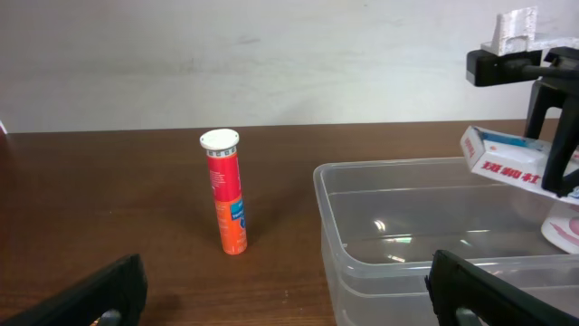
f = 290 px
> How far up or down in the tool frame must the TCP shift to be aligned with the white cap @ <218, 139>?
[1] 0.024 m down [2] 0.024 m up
1
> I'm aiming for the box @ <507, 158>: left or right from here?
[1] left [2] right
2
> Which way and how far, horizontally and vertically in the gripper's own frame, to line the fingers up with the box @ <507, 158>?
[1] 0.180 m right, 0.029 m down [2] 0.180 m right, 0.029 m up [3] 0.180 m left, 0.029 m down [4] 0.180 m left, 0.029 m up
1
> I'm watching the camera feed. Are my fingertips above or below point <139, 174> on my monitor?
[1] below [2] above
1
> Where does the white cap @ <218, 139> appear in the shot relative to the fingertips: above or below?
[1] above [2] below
1
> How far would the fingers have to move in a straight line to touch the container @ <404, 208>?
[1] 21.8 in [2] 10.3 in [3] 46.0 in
2
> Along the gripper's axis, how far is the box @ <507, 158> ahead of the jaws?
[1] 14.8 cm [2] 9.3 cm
1
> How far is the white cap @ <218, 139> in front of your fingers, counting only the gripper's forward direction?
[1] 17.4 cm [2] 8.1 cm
1
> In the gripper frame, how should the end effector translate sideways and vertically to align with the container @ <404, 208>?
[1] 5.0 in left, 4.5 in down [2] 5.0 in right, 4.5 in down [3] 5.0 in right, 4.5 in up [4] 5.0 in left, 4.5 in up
2
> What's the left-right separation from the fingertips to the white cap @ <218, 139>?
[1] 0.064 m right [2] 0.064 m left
2
